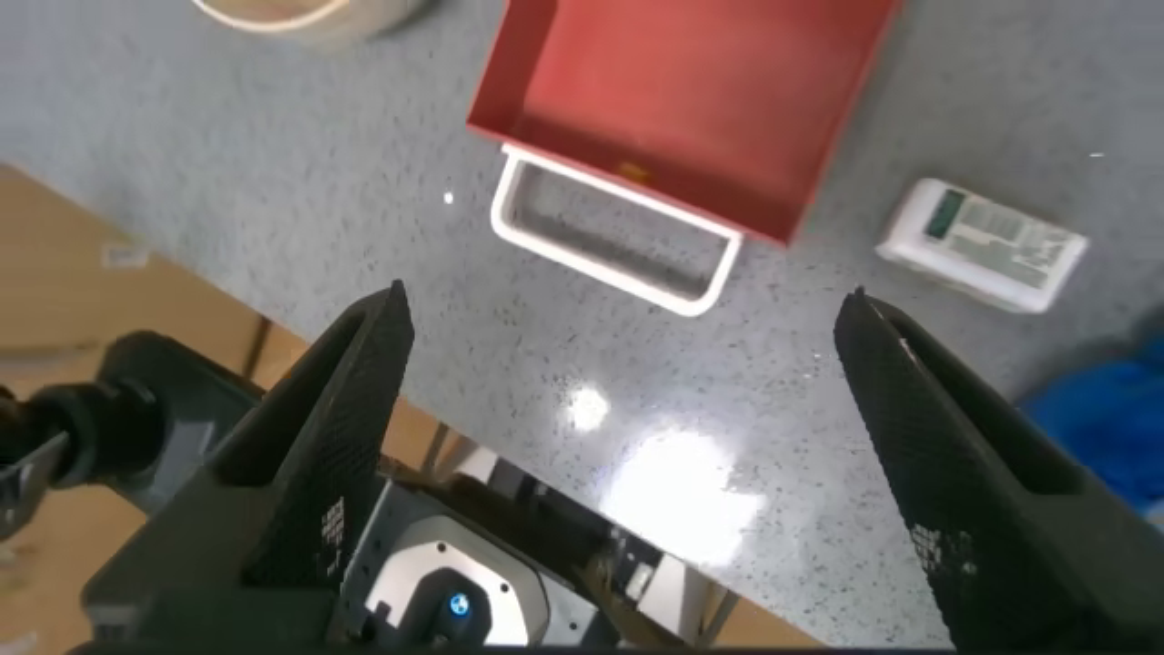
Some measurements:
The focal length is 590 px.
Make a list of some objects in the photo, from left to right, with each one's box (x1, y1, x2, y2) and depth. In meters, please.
1. white rectangular box: [877, 178, 1088, 313]; 0.287 m
2. blue cloth: [1022, 337, 1164, 513]; 0.273 m

